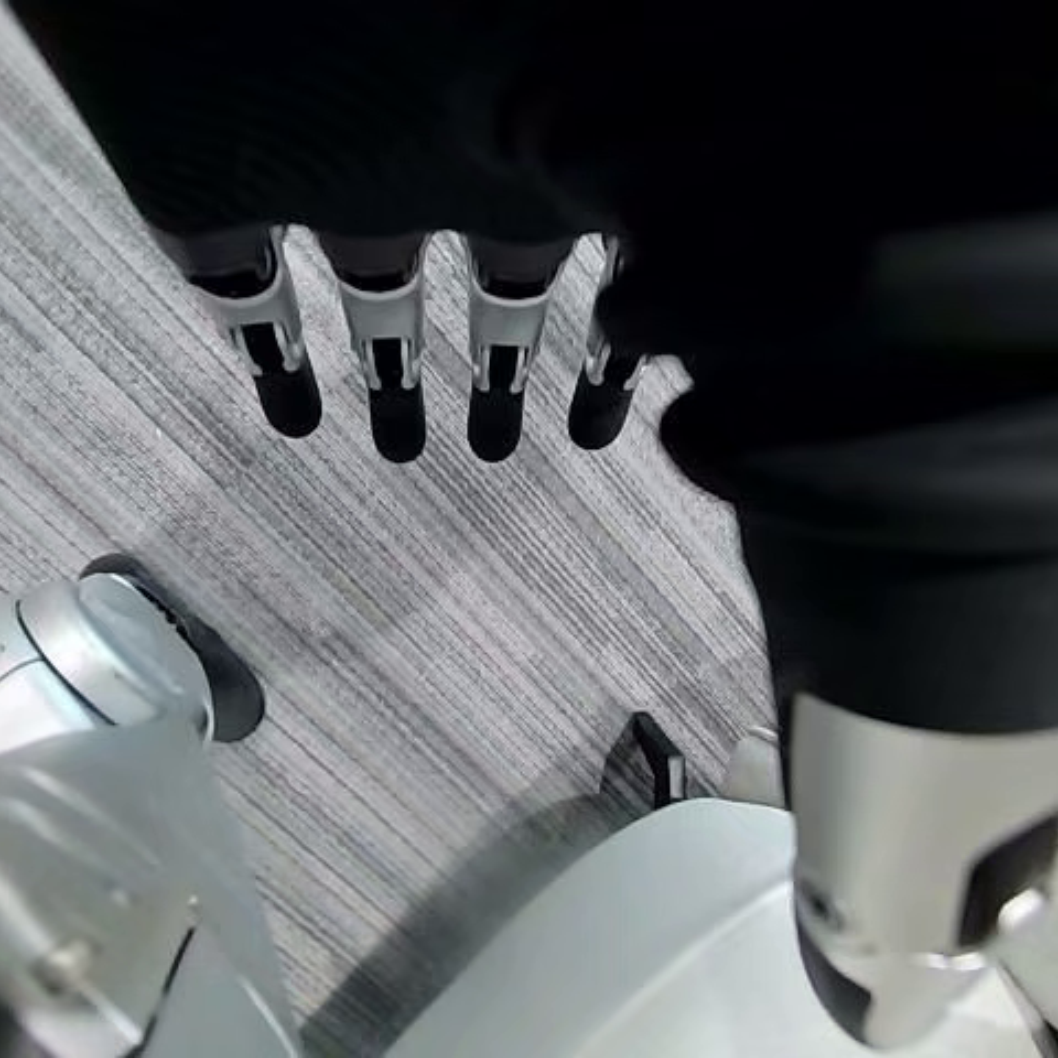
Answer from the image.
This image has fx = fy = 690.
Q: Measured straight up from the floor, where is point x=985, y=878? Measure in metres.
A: 0.503
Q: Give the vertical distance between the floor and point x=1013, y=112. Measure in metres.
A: 0.521
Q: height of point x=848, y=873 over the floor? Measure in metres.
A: 0.495
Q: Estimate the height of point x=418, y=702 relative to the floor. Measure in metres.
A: 0.000
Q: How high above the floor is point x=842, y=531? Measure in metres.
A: 0.508
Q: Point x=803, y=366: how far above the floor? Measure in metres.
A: 0.509
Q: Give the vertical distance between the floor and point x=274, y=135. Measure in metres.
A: 0.488
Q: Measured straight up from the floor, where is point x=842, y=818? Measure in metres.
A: 0.496
